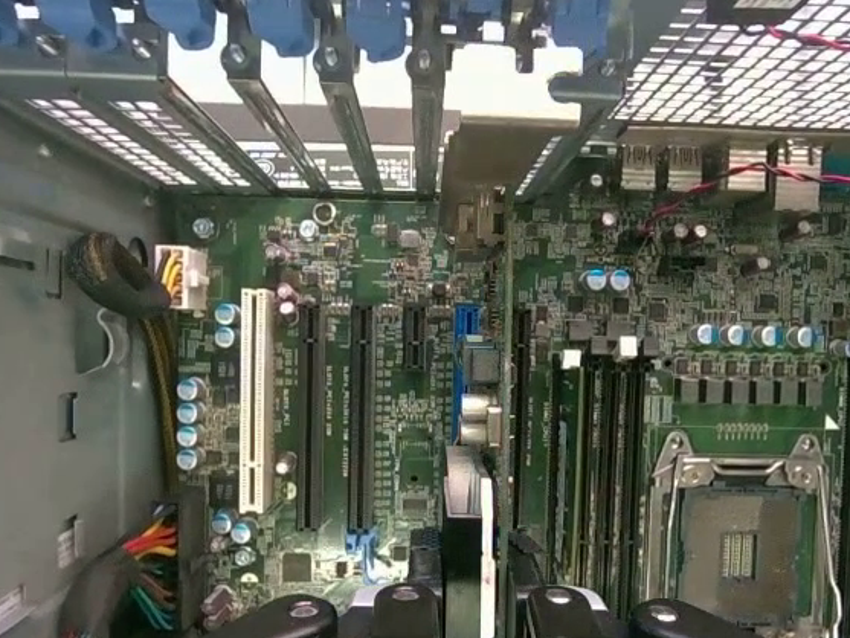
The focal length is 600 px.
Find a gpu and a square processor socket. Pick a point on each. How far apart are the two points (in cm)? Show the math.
Gpu: at (466, 545), depth: about 12.9 cm
Square processor socket: at (742, 545), depth: about 24.8 cm
Difference across the image: about 12.5 cm
Depth difference = 24.8 - 12.9 = 11.9 cm
Distance = sqrt(difference across the image^2 + depth difference^2) = sqrt(12.5^2 + 11.9^2) = 17.3 cm
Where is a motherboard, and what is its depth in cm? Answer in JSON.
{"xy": [399, 263], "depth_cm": 24.1}
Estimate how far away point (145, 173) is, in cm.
20.7
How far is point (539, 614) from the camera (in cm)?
10.2
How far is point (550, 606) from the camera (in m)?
0.104
